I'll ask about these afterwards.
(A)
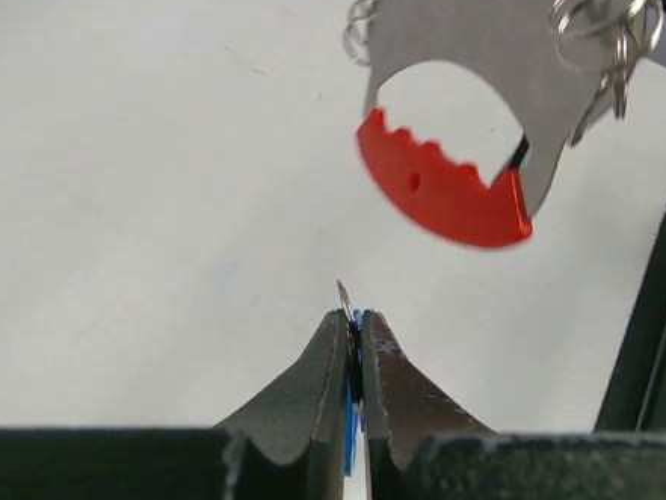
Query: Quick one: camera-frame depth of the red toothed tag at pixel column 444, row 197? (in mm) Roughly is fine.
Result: In this image, the depth of the red toothed tag at pixel column 444, row 197 is roughly 193 mm.
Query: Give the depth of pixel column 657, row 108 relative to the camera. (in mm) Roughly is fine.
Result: Pixel column 657, row 108 appears at a camera distance of 623 mm.
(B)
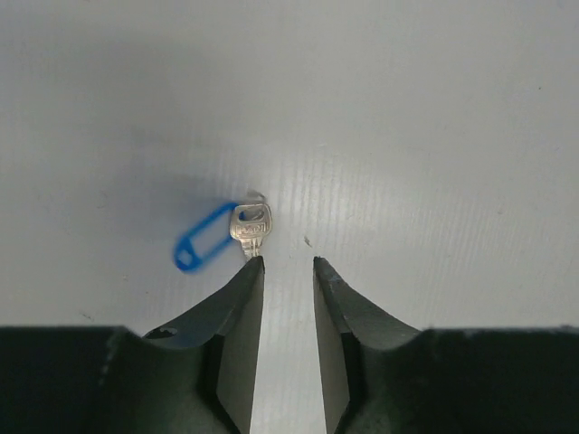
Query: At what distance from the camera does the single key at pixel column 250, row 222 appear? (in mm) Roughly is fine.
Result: In camera coordinates, the single key at pixel column 250, row 222 has a depth of 203 mm.
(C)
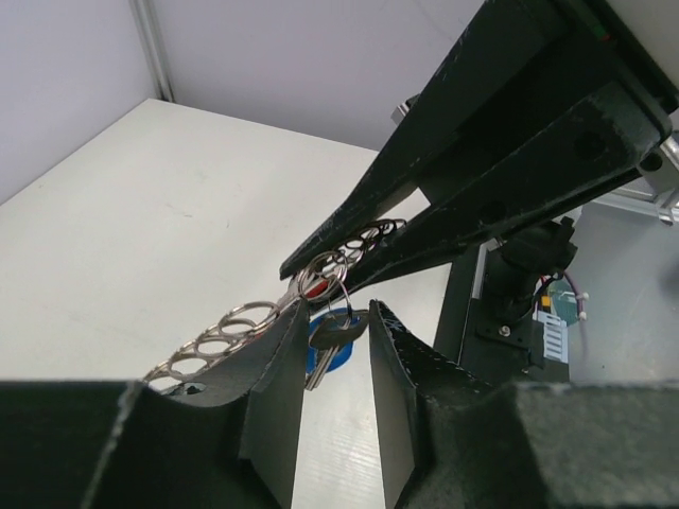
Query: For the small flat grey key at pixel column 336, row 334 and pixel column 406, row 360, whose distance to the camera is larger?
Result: Of the pair the small flat grey key at pixel column 336, row 334 and pixel column 406, row 360, the one farther out is the small flat grey key at pixel column 336, row 334.
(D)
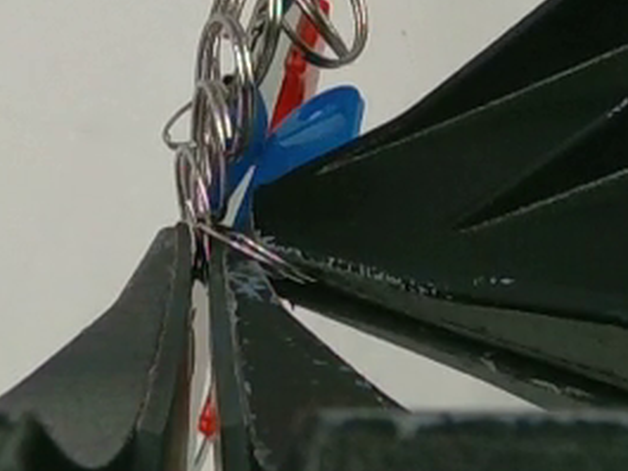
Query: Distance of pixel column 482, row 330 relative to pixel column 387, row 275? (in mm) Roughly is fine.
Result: The 3D distance between pixel column 387, row 275 and pixel column 482, row 330 comes to 14 mm.
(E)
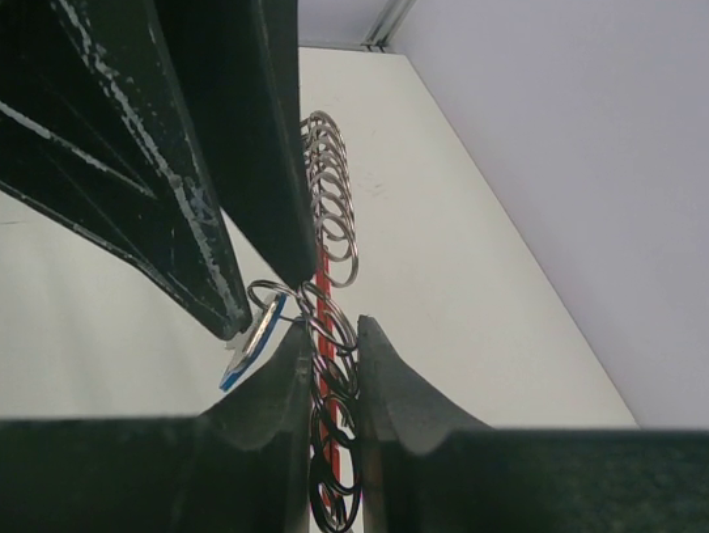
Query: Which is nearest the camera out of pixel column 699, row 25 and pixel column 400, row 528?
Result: For pixel column 699, row 25 versus pixel column 400, row 528, closer to the camera is pixel column 400, row 528.
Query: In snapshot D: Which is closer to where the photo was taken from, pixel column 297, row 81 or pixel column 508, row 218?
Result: The nearer to the camera, of pixel column 297, row 81 and pixel column 508, row 218, is pixel column 508, row 218.
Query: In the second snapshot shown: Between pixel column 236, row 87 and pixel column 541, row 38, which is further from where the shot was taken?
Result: Between pixel column 236, row 87 and pixel column 541, row 38, the one that lies farther from the camera is pixel column 541, row 38.
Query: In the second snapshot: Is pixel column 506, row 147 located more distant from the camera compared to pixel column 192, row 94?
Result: Yep
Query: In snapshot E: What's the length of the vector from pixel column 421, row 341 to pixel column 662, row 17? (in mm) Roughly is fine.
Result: From pixel column 421, row 341 to pixel column 662, row 17 it is 463 mm.
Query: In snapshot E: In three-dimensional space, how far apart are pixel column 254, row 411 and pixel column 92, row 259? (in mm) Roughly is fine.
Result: Pixel column 254, row 411 and pixel column 92, row 259 sit about 438 mm from each other.
